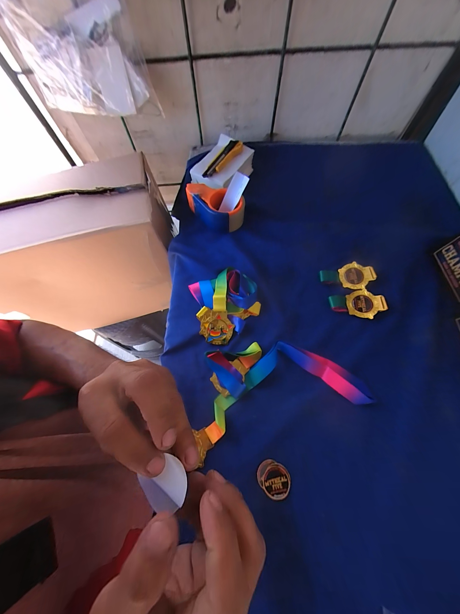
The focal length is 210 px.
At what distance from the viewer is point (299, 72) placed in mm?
504

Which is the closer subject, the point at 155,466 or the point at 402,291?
the point at 155,466

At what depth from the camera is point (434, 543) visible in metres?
0.284

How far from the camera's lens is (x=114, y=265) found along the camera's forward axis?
567 millimetres

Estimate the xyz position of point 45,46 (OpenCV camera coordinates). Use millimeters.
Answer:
(-337, -474, 387)

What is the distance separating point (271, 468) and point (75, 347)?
338 mm

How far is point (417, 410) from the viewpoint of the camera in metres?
0.338

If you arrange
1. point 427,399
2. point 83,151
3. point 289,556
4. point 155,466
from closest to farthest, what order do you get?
point 155,466
point 289,556
point 427,399
point 83,151

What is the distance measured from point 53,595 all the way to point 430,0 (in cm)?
98.9

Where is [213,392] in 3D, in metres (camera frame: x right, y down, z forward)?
(-0.030, 0.152, 0.380)

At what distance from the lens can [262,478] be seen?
0.326 meters

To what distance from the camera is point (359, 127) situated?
617mm

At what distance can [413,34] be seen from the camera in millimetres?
452

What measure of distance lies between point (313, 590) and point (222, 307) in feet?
1.347

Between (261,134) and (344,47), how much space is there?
0.239m

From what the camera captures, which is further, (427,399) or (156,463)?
(427,399)

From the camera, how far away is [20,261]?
488mm

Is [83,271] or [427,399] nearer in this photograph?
[427,399]

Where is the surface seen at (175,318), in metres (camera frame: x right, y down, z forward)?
(-0.113, 0.024, 0.440)

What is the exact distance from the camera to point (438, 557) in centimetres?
27.9

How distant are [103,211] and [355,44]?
67.1 cm

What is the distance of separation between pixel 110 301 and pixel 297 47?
800 mm

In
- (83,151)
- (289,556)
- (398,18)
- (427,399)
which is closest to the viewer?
(289,556)
